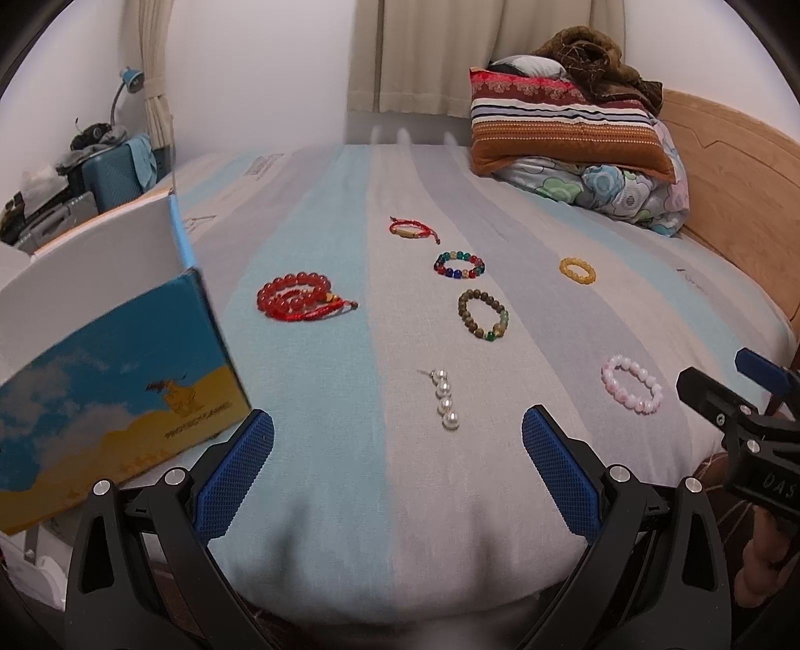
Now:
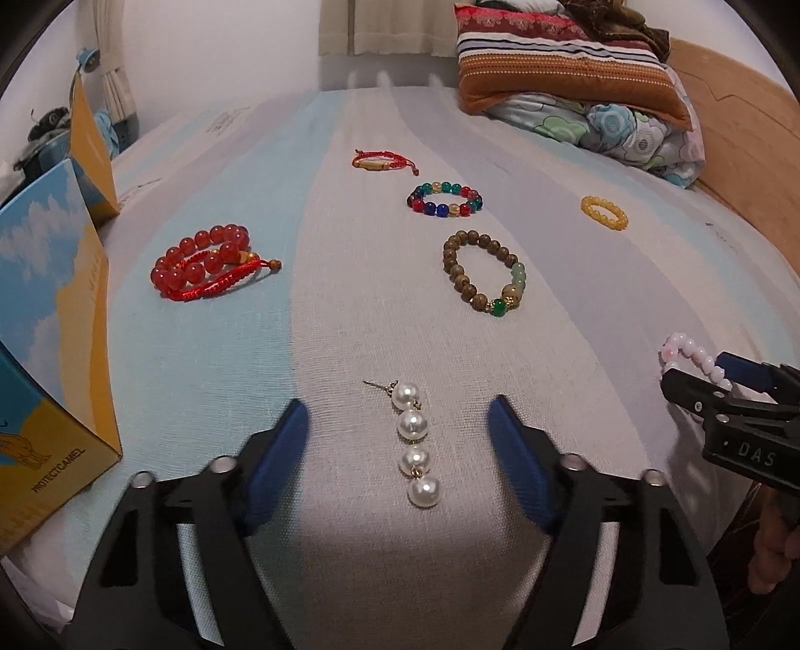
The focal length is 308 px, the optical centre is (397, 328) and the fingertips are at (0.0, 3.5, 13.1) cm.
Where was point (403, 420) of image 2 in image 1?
[439, 387]
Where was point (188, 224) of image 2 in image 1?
[277, 262]
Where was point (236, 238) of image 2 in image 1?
[322, 283]
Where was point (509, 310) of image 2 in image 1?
[496, 338]
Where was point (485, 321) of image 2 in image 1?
[482, 343]
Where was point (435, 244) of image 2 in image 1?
[453, 297]
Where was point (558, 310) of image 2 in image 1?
[528, 339]
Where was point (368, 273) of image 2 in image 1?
[413, 313]
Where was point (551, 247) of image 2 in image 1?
[529, 299]
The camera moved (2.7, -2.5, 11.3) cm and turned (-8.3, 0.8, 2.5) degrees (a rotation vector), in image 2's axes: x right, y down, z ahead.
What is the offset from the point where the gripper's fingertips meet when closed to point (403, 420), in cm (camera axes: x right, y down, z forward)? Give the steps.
In image 1: (439, 387)
Lens distortion: small
Corrected for the turn = (439, 387) rotated by (8.3, -0.8, -2.5) degrees = (435, 340)
Disparity in y = 340 - 420 = -80 px
Pixels from centre = 340 - 328 = 12 px
Depth = (focal length * move down - pixels from centre * move ahead) / disparity = (308 * (-2.5) - 12 * 11.3) / (-80) = (-770 - 135.6) / (-80) = -905.6 / (-80) = 11.3 cm
Right of the camera = (x - centre x) * depth / focal length = (403 - 397) * 11.3 / 308 = 0.2 cm
Down from the camera = (y - centre y) * depth / focal length = (420 - 328) * 11.3 / 308 = 3.4 cm
Offset = (right, down, depth) - fingertips = (0.2, 3.4, 11.3) - (0.0, 3.5, 13.1) = (0.2, -0.1, -1.8) cm
If I closed now, would that point be between the fingertips? yes
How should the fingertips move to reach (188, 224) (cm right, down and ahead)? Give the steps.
In image 1: (277, 262)
Lens distortion: too large to triangulate
Depth by eye ≈ 22.6 cm
Right of the camera ≈ -19.5 cm
Down from the camera ≈ -9.7 cm
Offset = (right, down, depth) - fingertips = (-19.5, -9.7, 22.6) - (0.0, 3.5, 13.1) = (-19.5, -13.2, 9.5) cm
If I closed now, would that point be between the fingertips? no
